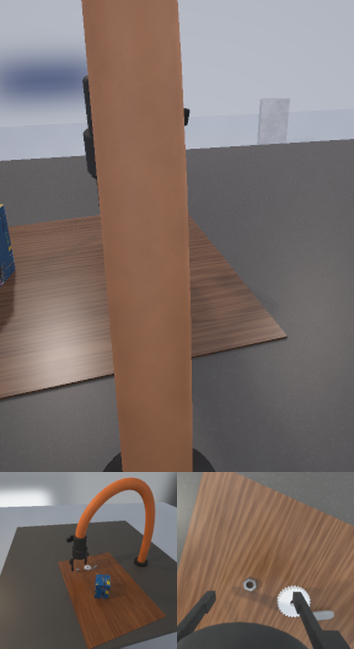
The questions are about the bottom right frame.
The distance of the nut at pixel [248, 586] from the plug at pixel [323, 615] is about 11.7 cm.
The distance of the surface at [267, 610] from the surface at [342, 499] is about 17.8 cm.
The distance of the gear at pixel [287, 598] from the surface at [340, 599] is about 8.0 cm.
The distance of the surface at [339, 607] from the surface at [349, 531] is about 10.9 cm.
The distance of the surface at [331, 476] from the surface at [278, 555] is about 11.2 cm.
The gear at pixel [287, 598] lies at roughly 17.6 cm from the camera.
